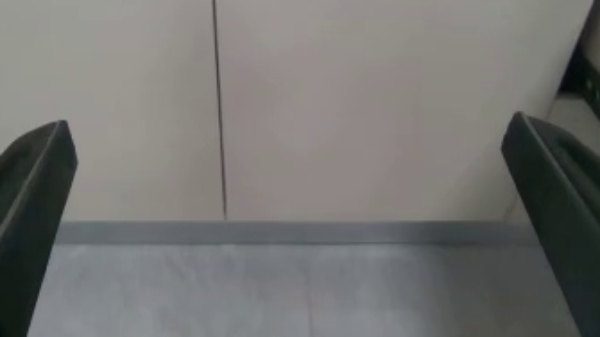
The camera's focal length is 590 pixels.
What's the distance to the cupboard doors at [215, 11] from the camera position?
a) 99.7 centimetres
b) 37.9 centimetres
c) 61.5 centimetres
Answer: c)
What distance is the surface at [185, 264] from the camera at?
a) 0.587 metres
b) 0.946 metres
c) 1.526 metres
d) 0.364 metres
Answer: b)
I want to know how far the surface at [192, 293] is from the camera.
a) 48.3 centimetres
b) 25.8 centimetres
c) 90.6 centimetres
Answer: c)
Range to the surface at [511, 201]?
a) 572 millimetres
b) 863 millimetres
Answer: b)
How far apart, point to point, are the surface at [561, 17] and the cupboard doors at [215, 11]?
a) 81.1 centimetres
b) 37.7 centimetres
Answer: b)
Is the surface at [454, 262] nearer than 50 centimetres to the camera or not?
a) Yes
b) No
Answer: b)
